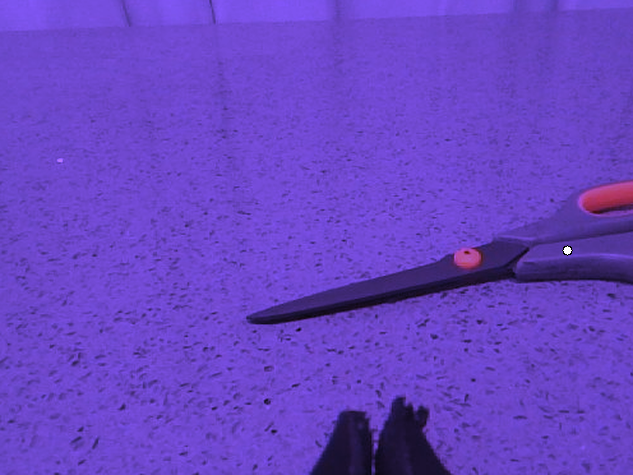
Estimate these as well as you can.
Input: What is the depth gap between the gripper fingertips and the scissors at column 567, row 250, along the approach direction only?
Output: About 12.0 cm.
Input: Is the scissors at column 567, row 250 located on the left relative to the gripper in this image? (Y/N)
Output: N.
